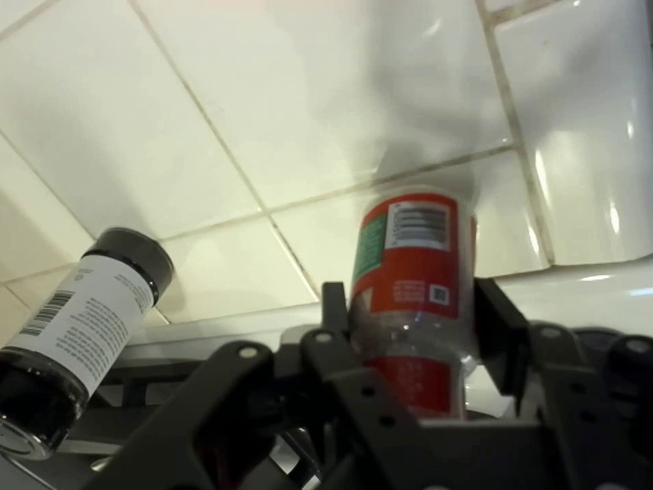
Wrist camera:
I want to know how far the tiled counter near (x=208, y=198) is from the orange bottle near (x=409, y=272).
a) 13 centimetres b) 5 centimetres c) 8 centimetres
a)
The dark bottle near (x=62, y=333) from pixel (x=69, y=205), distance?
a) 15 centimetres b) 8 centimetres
b)
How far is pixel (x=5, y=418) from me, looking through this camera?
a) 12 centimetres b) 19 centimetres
b)
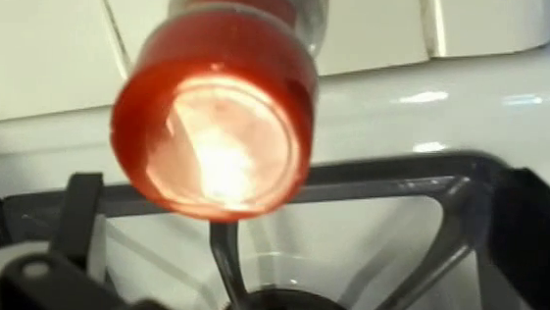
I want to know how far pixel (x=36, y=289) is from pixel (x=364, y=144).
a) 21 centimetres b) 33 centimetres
a)
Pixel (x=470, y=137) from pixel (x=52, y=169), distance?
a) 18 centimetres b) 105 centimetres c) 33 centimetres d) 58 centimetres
a)
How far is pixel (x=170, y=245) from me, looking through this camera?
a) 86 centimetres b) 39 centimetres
b)
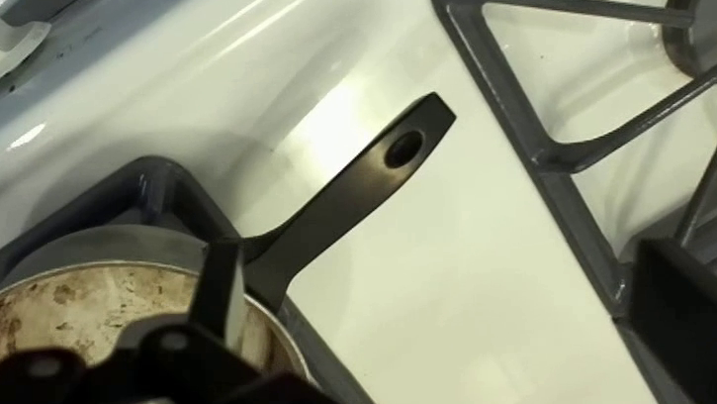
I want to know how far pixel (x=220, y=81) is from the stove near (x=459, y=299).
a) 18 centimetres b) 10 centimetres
a)
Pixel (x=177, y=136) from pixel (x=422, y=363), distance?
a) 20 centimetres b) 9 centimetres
a)
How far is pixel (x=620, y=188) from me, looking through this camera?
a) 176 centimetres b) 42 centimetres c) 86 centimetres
b)
